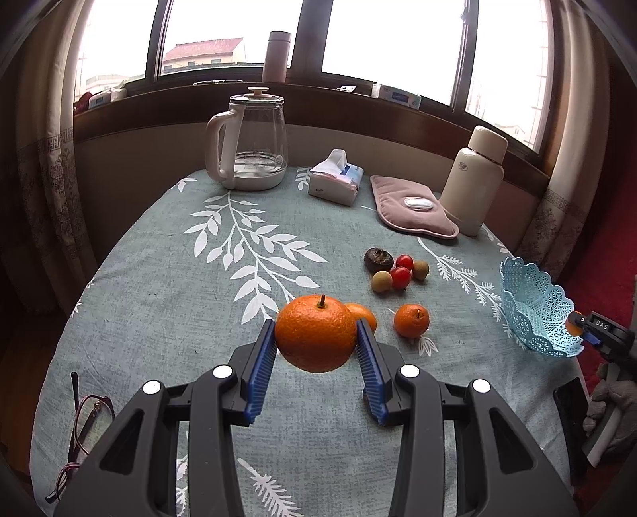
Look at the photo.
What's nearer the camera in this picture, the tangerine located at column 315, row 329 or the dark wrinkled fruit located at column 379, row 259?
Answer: the tangerine
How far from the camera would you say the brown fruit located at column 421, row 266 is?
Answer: approx. 32.7 cm
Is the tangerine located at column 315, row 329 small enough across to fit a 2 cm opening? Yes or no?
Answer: no
